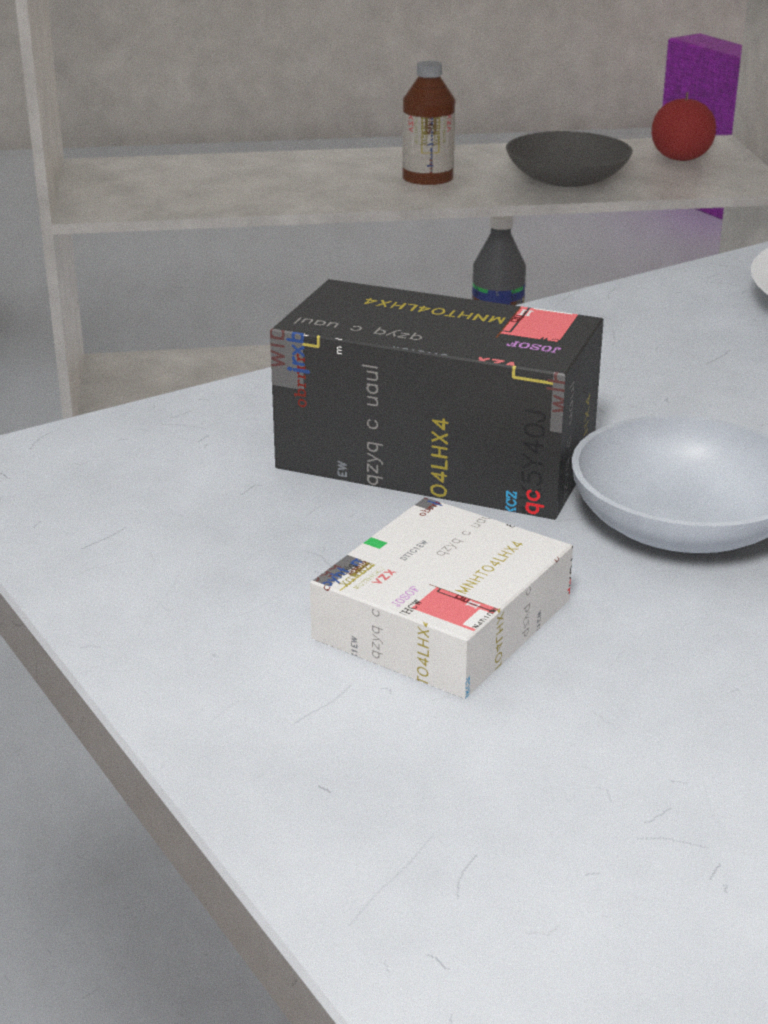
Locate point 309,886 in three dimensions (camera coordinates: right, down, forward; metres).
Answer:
(-0.024, 0.119, 0.491)

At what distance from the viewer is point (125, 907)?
5.227 feet

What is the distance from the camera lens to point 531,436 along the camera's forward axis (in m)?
0.678

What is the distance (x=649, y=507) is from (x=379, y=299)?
0.528 ft

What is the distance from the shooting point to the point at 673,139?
1.935m

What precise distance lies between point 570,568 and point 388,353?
0.434ft

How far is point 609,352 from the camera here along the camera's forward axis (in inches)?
33.72

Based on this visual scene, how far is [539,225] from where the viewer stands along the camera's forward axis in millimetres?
3431

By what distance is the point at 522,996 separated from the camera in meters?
0.452

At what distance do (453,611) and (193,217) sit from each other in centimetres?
128.6

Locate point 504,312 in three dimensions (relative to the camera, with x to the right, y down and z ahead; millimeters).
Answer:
(56, -93, 718)

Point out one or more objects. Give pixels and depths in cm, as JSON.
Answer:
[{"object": "box", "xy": [435, 395], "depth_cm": 68.6}]

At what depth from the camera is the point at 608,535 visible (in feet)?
2.240

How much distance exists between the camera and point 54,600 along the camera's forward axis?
0.637m

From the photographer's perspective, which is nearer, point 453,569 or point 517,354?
point 453,569

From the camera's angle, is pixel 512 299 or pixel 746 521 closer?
pixel 746 521

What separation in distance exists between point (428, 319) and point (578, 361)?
0.250 ft

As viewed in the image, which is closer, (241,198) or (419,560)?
(419,560)
